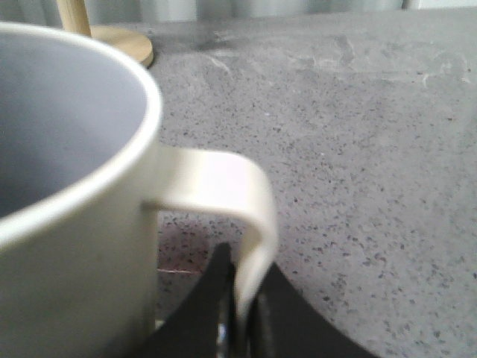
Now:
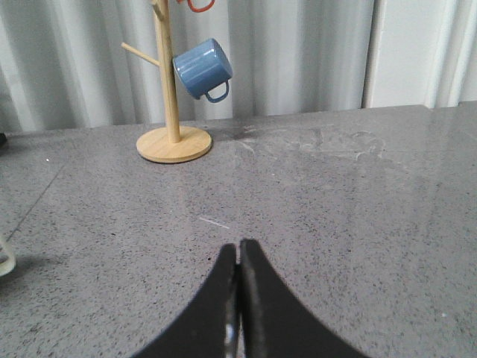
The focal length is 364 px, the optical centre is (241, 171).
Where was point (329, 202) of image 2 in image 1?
[396, 178]
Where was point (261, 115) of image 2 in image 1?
[244, 16]
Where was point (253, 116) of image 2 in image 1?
[230, 18]
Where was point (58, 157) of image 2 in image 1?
out of view
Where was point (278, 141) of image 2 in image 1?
[274, 55]
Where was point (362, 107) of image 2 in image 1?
[404, 7]
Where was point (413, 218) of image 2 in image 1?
out of view
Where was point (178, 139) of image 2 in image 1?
hidden
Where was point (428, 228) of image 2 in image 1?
out of view
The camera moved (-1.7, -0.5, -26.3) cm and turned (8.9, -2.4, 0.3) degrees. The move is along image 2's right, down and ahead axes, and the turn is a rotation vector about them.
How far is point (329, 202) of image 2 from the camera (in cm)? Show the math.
Match in image 1: (396, 178)
Lens distortion: small
Without the rotation = (396, 178) rotated by (-8.9, 2.4, -0.3) degrees = (417, 235)
Parallax in x = 417 − 329 = 88 px
Pixels from centre = 417 − 241 = 176 px
Depth = (focal length × move right − pixels from centre × move ahead) ÷ parallax = (364 × (-1.7) − 176 × (-26.3)) ÷ 88 = (-618.8 − (-4628.8)) ÷ 88 = 4010 ÷ 88 = 45.6 cm
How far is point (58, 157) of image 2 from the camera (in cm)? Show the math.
Match in image 1: out of view, so can't triangulate
Estimated depth ≈ 60.8 cm
